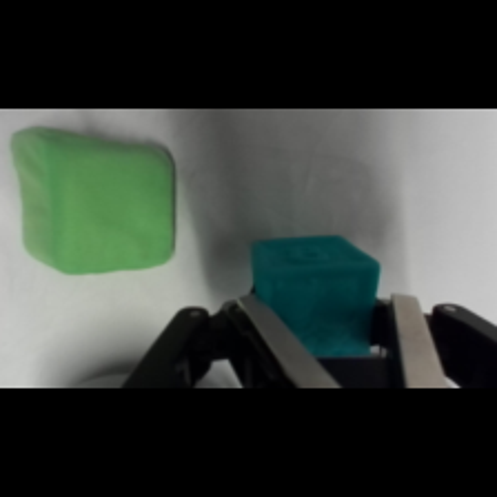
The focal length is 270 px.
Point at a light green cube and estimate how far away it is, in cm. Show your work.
Location: (98, 200)
Opposite edges: (21, 200), (174, 200)
Span in pixels = 174 - 21 = 153 px
Actual span ~ 8.8 cm
Distance from the camera = focal length * actual span / span in pixels = 270 * 8.8 / 153 = 15.5 cm
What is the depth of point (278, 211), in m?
0.18
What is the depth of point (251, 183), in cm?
17.7
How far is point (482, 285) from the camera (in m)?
0.20
